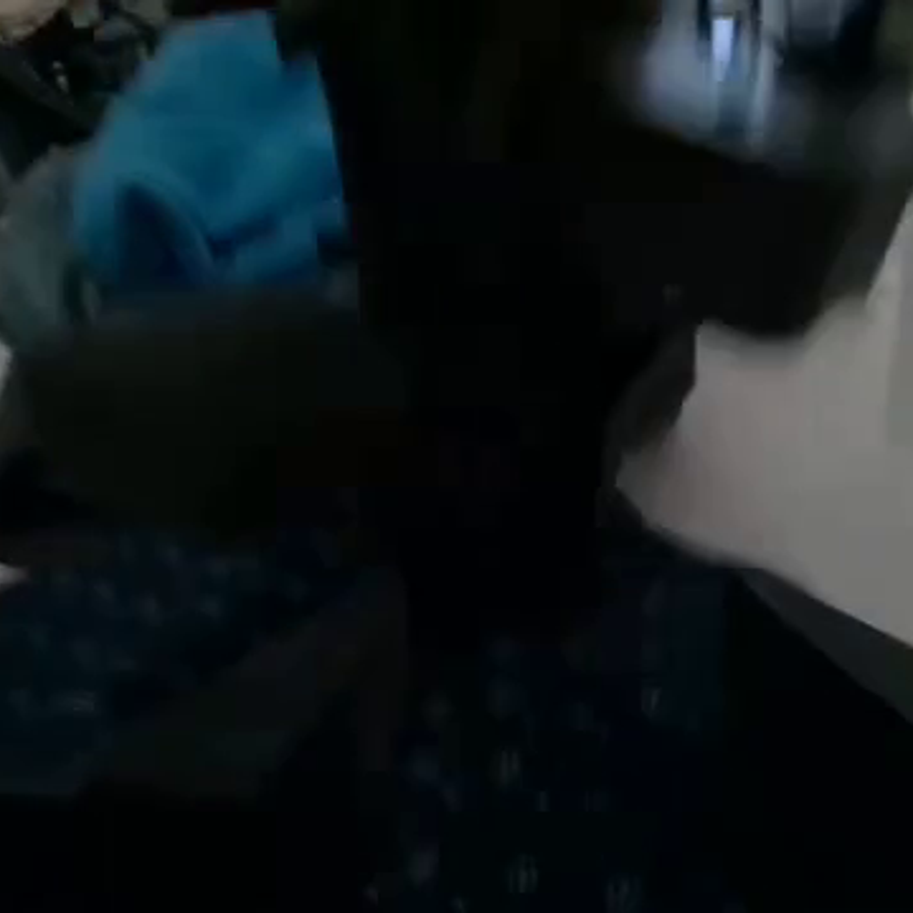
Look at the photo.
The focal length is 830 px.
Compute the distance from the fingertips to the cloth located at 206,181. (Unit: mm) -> 216
